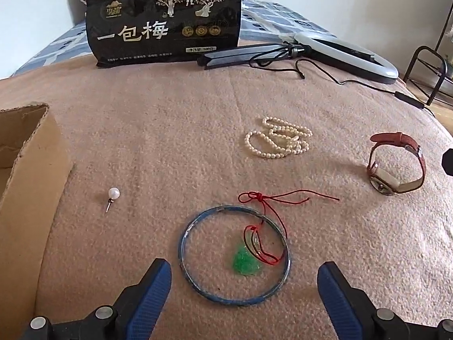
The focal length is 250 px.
Looking at the black snack bag at [182, 13], would the green pendant at [246, 265] have to come closer to the camera or go farther from it to end up there?
Farther.

Someone wants to drag the metal rack at [432, 94] to the black snack bag at [182, 13]. Do they drag it right or left in the picture?
Left.

The metal rack at [432, 94] doesn't move. Which direction in the frame, up or down, does the pearl pin at [113, 193] have to travel to reach it?
Up.

